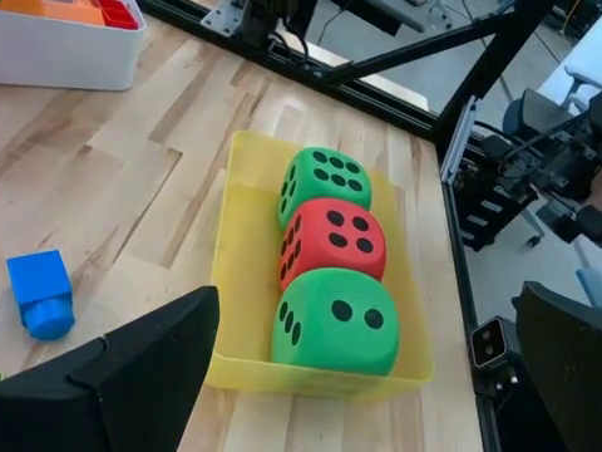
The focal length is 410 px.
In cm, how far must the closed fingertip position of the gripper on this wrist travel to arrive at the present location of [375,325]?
20.4

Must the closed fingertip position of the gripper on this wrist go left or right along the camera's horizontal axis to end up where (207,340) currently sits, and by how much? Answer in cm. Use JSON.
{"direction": "left", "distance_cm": 4.0}

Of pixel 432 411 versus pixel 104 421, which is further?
pixel 432 411

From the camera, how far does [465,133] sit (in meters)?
0.660

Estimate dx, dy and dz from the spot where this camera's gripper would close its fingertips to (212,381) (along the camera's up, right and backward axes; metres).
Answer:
(-0.095, -0.082, -0.195)

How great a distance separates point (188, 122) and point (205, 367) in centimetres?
46.1

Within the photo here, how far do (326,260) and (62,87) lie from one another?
0.373 metres

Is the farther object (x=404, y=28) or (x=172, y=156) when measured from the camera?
(x=404, y=28)

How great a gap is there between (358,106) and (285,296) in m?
0.466

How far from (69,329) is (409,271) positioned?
0.281 m

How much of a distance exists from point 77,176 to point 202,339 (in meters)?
0.368

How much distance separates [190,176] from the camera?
455 millimetres

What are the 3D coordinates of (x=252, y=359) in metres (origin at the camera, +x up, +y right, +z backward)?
(-0.111, -0.040, -0.340)

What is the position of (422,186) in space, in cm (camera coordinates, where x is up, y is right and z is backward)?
(6.1, 18.8, -62.0)

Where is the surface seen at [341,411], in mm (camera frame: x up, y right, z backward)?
(-156, 35, -338)

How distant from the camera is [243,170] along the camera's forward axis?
0.469 m

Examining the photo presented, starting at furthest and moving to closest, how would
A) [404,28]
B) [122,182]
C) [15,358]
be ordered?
[404,28], [122,182], [15,358]

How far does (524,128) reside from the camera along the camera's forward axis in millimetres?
1873

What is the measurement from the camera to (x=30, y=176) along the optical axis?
384 millimetres

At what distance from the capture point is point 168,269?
37.1cm

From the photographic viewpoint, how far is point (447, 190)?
0.641 meters

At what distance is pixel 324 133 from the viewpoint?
0.614 meters

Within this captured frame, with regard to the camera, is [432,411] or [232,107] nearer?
[432,411]

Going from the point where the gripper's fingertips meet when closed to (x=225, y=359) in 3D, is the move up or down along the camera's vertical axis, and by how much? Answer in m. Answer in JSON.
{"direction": "down", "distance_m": 0.066}

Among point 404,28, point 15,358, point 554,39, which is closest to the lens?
point 15,358

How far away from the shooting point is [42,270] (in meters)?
0.297
